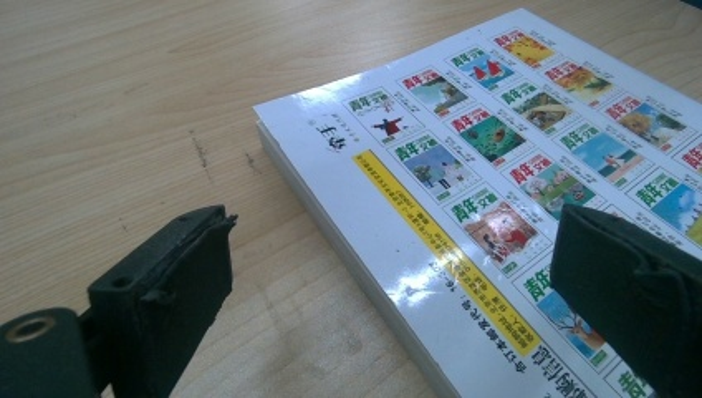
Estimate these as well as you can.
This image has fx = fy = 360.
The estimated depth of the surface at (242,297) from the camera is 14 centimeters.
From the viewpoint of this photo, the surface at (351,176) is 15 centimeters away.
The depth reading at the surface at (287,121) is 16 centimeters.
